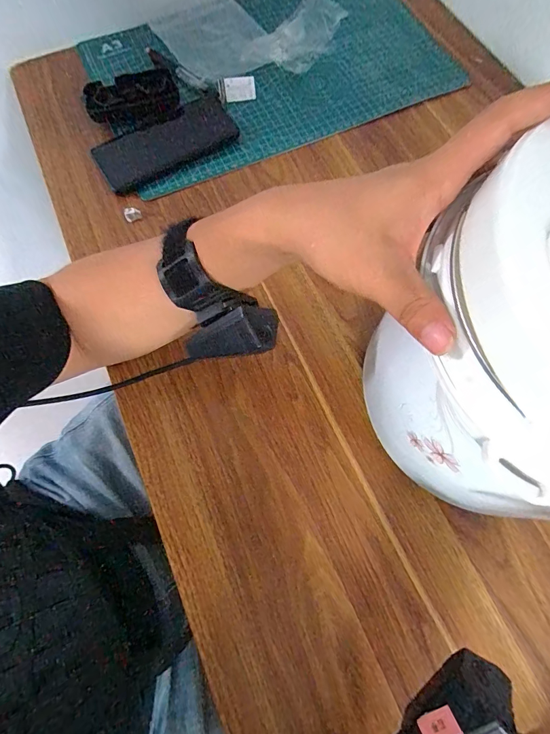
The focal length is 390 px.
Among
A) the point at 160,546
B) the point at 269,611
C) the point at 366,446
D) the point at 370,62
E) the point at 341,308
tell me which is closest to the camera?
the point at 269,611

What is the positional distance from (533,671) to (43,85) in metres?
0.858

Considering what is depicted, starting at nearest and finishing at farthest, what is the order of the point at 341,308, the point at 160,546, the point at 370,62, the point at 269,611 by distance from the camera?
the point at 269,611, the point at 341,308, the point at 160,546, the point at 370,62

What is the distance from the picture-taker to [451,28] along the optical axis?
0.699 metres

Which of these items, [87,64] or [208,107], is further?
[87,64]

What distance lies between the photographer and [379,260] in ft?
0.603

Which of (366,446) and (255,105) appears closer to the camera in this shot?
(366,446)

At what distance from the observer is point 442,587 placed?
30.7cm

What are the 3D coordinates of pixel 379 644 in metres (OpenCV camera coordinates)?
(0.080, 0.213, 0.295)

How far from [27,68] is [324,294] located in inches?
20.70

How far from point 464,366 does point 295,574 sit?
226 mm

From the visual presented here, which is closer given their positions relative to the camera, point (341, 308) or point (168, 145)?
point (341, 308)

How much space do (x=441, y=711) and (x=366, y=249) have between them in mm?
242

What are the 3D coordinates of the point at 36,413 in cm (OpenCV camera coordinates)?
(-34.0, 6.6, 54.8)

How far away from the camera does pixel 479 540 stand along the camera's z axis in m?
0.317

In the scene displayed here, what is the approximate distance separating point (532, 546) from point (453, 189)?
11.65 inches

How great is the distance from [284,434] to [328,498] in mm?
67

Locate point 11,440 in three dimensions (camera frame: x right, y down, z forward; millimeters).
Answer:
(-369, 102, 539)

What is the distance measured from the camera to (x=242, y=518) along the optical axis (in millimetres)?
326

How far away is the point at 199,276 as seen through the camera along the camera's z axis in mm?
253

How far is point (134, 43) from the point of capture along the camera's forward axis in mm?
522

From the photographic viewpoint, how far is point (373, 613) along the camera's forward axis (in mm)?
303

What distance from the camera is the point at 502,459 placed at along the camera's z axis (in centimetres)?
17.4
